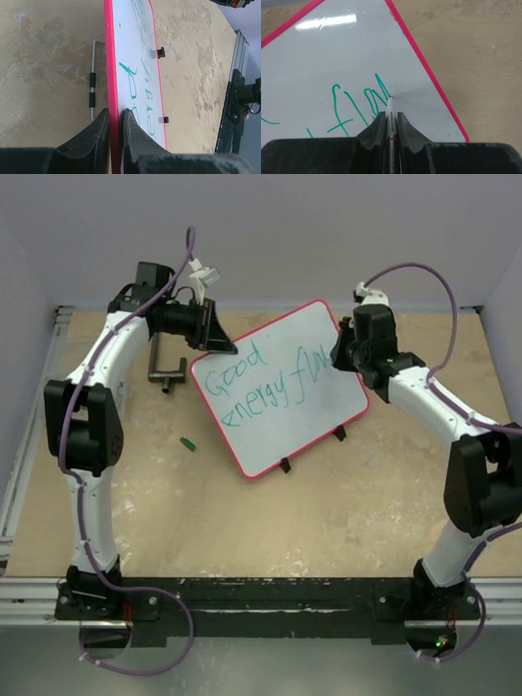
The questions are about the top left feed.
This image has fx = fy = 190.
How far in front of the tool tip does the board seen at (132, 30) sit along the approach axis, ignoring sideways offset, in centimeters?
9.7 centimeters
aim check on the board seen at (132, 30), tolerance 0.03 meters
yep
